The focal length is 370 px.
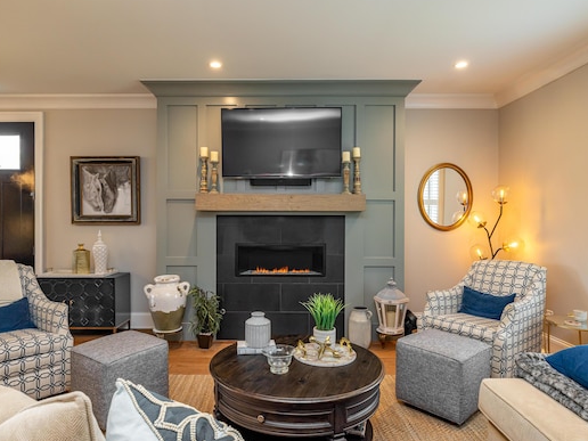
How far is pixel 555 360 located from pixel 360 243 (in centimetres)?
232

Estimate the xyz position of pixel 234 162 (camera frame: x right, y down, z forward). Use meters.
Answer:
(-0.63, -0.61, 3.90)

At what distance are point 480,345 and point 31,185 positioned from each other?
4.84 m

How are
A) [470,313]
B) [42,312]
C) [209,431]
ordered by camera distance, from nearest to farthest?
[209,431] < [42,312] < [470,313]

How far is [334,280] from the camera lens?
3945 millimetres

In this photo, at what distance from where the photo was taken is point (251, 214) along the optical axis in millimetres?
3937

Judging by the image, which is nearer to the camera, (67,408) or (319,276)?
(67,408)

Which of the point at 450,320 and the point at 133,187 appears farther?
the point at 133,187

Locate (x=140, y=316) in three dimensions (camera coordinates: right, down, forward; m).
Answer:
(-1.79, 1.12, 4.28)

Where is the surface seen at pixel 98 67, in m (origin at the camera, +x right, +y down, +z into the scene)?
(-1.86, -1.45, 3.51)

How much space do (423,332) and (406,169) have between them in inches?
89.5

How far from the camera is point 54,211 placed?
4.32 meters

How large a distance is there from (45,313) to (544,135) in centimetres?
463

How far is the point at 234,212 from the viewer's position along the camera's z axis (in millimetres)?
3876

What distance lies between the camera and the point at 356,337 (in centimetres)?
306

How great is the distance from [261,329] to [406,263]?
2.61m

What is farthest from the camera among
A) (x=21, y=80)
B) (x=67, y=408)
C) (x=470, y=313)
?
(x=21, y=80)

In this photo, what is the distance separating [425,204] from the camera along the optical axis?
4.41 metres

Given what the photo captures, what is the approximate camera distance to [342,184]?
3.99m

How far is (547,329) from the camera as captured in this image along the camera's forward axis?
326 centimetres

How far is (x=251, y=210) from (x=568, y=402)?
9.46 ft

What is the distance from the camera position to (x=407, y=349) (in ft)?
8.08

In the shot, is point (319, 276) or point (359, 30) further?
point (319, 276)
